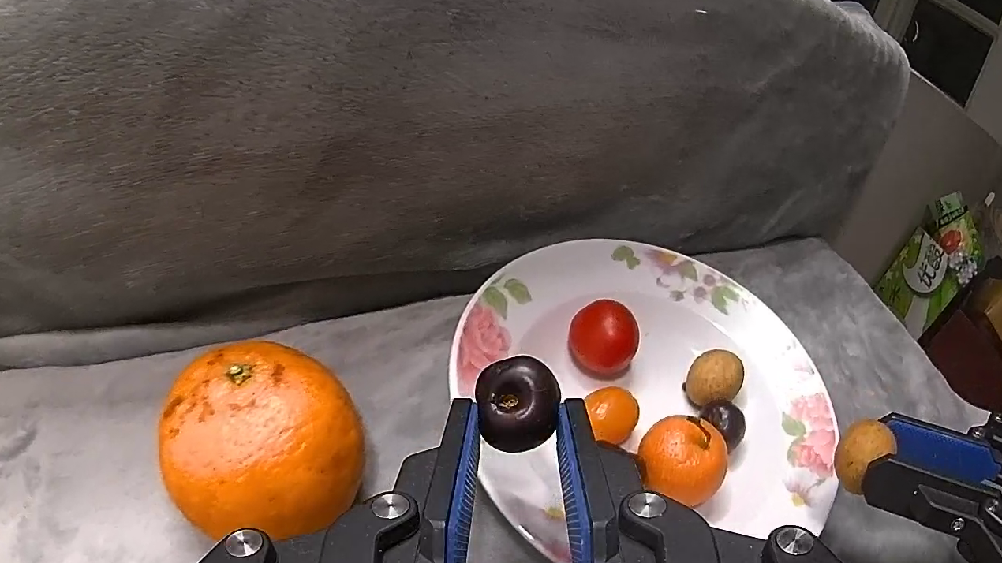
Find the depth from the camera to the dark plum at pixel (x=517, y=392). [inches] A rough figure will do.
5 in
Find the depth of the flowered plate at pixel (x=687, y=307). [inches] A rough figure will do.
10 in
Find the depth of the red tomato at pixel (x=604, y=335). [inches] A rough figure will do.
8 in
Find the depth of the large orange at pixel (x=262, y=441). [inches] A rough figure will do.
5 in
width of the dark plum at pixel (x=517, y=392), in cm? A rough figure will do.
2 cm
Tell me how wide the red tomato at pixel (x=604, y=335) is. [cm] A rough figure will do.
3 cm
